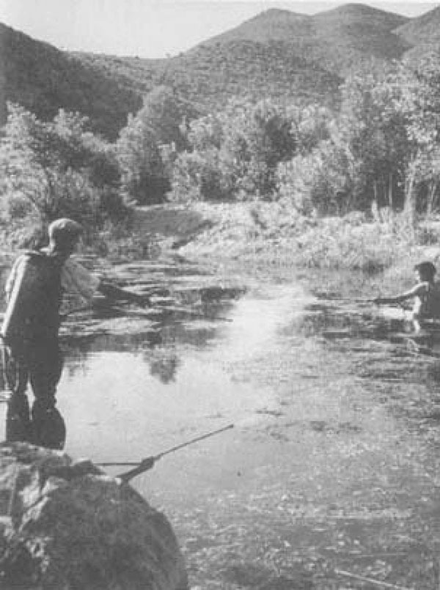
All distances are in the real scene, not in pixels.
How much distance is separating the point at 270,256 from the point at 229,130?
1245 centimetres

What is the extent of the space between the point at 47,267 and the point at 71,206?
25520 mm

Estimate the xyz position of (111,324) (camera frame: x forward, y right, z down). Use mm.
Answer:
(12883, -1763, 478)

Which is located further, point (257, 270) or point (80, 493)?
point (257, 270)

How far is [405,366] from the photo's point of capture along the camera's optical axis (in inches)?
380

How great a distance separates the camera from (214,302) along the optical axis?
51.3 feet

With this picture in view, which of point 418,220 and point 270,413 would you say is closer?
point 270,413

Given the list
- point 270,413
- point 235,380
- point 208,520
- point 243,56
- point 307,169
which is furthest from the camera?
point 243,56

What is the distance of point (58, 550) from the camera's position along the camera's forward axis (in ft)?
10.8

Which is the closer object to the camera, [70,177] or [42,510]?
[42,510]

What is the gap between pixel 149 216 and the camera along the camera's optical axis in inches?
1284

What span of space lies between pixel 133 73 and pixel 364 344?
2870 inches

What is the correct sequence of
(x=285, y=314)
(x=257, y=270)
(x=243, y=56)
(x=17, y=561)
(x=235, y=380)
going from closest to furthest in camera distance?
1. (x=17, y=561)
2. (x=235, y=380)
3. (x=285, y=314)
4. (x=257, y=270)
5. (x=243, y=56)

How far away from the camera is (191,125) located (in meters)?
39.8

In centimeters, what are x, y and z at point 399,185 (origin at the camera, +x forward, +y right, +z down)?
(2228, 505, -310)

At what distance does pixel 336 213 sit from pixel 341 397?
18671 millimetres

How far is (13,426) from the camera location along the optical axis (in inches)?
228

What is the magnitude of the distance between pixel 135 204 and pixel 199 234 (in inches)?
279

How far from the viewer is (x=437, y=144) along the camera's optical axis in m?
16.2

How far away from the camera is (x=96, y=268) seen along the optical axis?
21.9 metres

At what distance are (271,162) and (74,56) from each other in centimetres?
5029

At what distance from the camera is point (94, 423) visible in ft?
23.4

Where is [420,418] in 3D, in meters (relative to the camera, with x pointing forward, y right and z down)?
(7.38, 1.87, 1.16)
